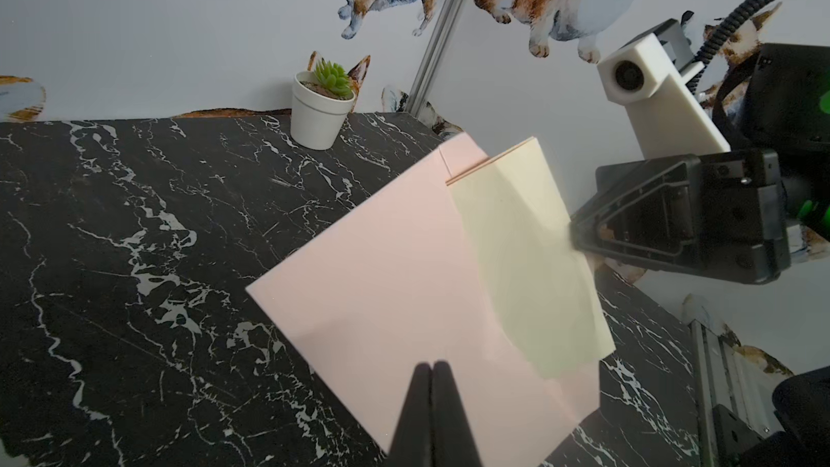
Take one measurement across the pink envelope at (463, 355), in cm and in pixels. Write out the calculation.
True span ~ 16.2 cm
Endpoints: (356, 208), (541, 462)
Apparent span = sqrt((541 - 356)**2 + (462 - 208)**2) = 314 px
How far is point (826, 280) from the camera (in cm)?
52.2
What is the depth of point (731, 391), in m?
0.50
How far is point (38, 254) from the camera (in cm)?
25.8
